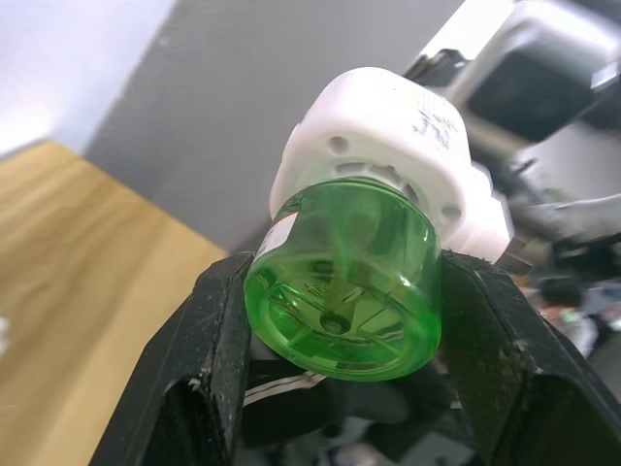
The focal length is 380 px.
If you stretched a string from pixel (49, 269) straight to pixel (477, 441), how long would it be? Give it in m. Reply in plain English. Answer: Pixel (477, 441) lies at a distance from pixel (49, 269) of about 0.41 m.
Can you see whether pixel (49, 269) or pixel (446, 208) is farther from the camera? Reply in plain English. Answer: Out of pixel (49, 269) and pixel (446, 208), the one further from the camera is pixel (49, 269).
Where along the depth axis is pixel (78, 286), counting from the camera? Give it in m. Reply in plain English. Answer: Pixel (78, 286) has a depth from the camera of 0.38 m.
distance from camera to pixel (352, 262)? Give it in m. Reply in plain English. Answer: Relative to the camera, pixel (352, 262) sits at a depth of 0.07 m.
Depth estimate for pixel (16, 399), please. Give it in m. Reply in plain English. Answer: From the lens, pixel (16, 399) is about 0.27 m away.
